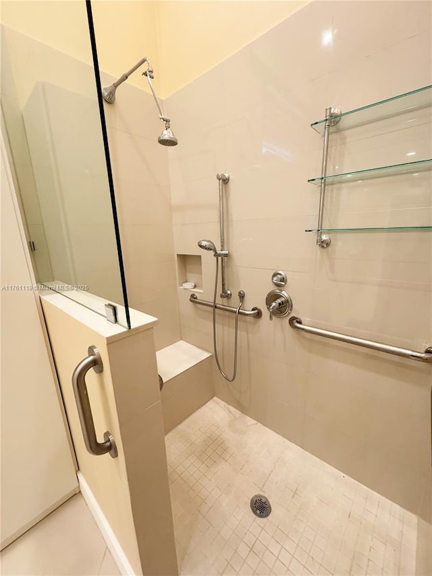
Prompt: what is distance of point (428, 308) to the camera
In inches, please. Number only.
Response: 39.8

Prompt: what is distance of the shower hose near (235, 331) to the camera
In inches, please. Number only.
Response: 64.5

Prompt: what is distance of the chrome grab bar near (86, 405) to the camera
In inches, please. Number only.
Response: 29.7

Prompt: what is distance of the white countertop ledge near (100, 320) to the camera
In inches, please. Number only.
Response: 31.9

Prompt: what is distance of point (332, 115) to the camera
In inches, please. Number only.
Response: 41.5

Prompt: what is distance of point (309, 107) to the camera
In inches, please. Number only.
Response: 44.4

